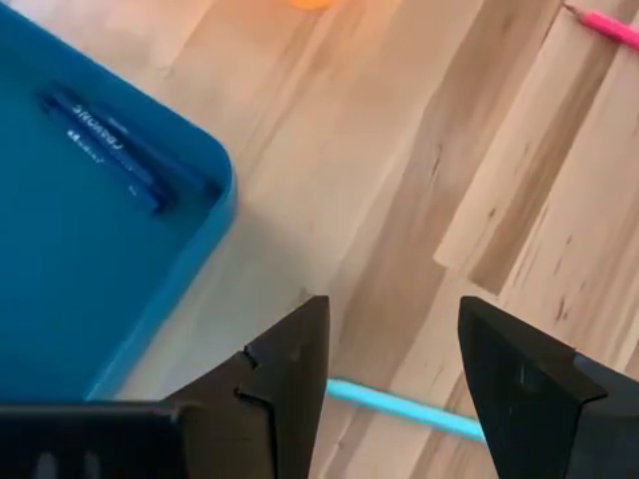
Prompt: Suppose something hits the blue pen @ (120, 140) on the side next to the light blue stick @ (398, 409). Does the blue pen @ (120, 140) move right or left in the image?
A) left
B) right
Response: A) left

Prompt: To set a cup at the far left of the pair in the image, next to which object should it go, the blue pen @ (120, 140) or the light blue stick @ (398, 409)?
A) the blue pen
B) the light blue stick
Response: A) the blue pen

